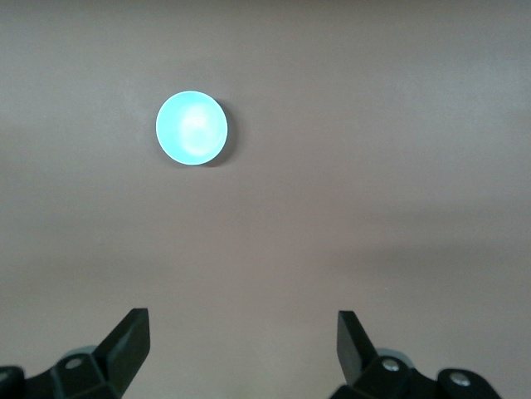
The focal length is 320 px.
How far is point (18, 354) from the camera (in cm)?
67.0
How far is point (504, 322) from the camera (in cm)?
60.9
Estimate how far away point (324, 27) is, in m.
0.535
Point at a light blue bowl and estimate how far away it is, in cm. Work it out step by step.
Location: (191, 128)
Edges: (191, 91), (191, 165)
Span in the image = 165 - 91 = 74 px
True span ~ 12.2 cm
Distance = focal length * true span / span in the image = 320 * 12.2 / 74 = 52.8 cm
